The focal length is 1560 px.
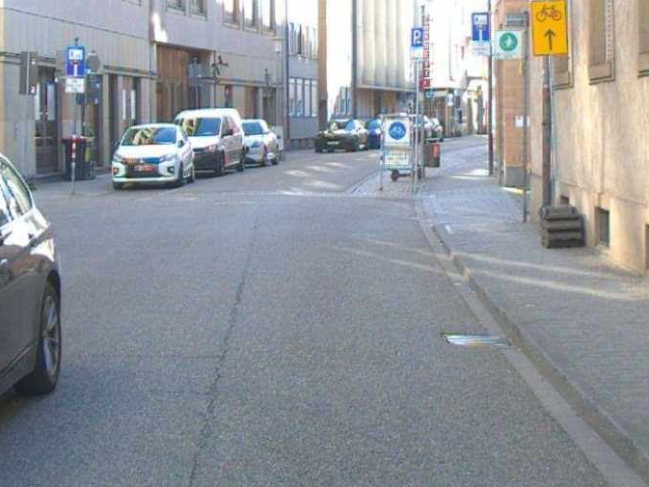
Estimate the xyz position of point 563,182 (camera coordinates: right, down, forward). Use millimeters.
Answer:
(3077, -743, 20072)

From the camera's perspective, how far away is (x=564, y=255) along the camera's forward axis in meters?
17.1

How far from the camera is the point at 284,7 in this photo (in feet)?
227

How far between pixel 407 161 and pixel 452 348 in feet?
78.4

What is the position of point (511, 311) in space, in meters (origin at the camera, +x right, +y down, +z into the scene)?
(1.48, 0.51, 12.42)

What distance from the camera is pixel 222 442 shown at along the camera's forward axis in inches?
306

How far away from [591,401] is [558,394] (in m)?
0.73

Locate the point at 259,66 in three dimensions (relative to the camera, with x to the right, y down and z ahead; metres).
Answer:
(-2.73, -7.09, 65.00)

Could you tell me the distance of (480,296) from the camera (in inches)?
571

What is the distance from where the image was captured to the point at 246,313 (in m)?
12.9

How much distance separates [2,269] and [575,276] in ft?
26.9

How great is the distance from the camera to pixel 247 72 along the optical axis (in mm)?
62984

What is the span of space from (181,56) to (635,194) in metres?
40.8

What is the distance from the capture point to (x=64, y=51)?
3361 cm

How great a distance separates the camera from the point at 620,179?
52.4 ft

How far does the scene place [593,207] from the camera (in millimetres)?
17691
